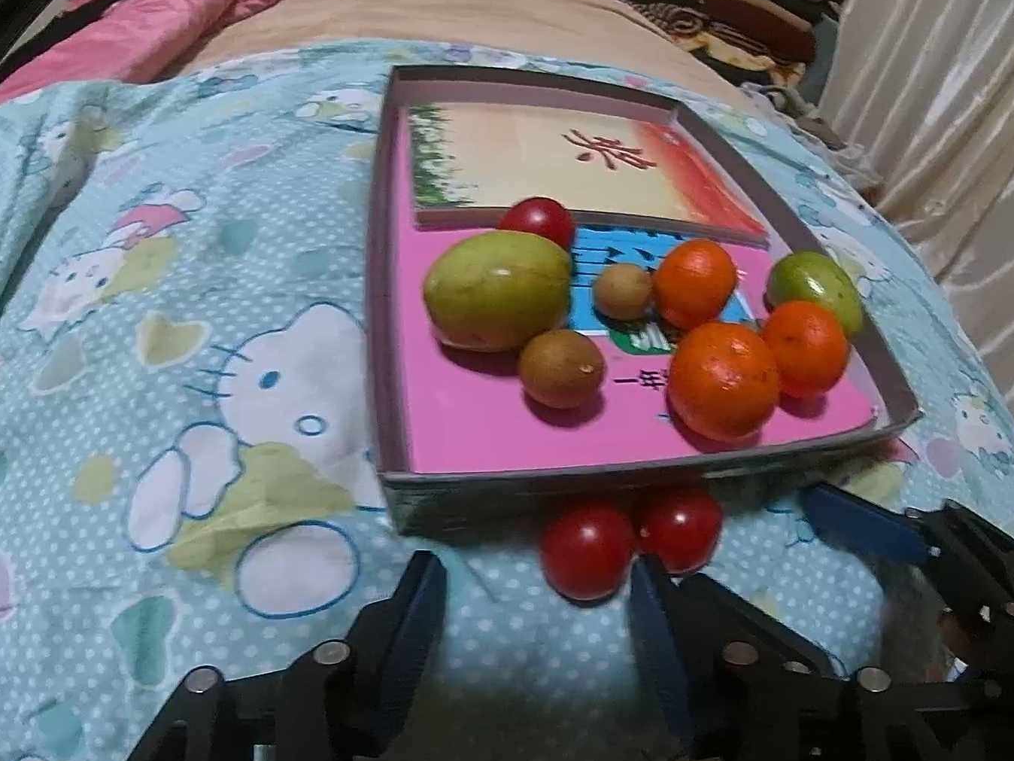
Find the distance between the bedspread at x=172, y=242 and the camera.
14.7cm
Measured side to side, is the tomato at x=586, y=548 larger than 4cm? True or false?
false
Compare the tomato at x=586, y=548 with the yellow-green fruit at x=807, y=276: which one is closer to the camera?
the tomato
